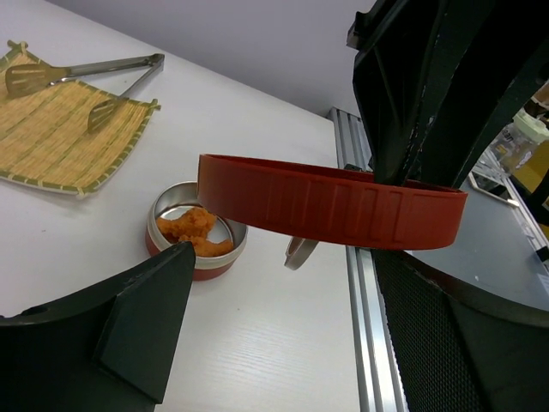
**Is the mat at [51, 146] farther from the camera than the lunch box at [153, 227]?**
Yep

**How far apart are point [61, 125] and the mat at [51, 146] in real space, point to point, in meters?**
Looks like 0.043 meters.

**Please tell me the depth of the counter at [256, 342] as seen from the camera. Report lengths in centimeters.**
About 37.4 centimeters from the camera.

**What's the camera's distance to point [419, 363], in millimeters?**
I'd estimate 100 millimeters.

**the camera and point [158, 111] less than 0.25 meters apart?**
Nope

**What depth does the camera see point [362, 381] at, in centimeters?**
I'd estimate 39.5 centimeters.

